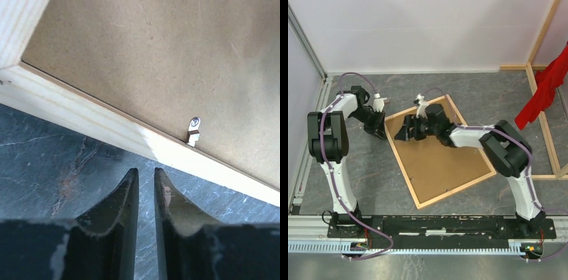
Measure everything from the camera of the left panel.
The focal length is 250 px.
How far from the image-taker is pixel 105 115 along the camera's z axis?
0.114m

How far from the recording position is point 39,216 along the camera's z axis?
143 mm

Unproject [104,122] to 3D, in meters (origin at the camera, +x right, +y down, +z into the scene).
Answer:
(-0.016, -0.008, 0.115)

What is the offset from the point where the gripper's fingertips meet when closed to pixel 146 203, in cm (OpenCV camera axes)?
(0.2, 2.8, 3.6)

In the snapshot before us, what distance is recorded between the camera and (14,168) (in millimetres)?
122

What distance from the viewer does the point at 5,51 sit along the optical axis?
86 millimetres

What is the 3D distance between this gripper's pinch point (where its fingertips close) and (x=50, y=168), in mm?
53

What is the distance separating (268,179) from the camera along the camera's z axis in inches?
9.59

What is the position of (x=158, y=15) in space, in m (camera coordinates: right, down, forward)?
(0.008, -0.052, 0.105)

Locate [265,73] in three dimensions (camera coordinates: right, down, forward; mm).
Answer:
(79, -42, 157)

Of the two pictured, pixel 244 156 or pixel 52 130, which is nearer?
pixel 52 130

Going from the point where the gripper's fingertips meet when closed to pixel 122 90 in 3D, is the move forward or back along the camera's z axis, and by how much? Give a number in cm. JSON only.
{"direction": "back", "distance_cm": 3.2}

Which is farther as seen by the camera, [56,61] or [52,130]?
[52,130]

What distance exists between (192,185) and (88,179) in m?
0.092

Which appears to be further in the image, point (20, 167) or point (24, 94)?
point (20, 167)

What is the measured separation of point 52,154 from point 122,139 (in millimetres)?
36

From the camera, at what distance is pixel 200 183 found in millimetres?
207

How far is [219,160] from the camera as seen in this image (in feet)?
0.608

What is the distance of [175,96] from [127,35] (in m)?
0.042

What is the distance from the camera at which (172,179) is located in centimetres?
18.6

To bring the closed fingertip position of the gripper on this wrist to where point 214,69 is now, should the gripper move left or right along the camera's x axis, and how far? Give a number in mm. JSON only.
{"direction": "right", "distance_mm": 37}

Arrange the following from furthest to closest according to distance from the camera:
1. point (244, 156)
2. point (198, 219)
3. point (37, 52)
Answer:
point (244, 156)
point (37, 52)
point (198, 219)

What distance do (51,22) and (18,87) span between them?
26 millimetres

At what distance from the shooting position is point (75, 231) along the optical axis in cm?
3.6

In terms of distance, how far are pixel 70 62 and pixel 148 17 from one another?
37 mm

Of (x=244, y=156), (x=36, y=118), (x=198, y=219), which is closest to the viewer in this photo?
(x=198, y=219)
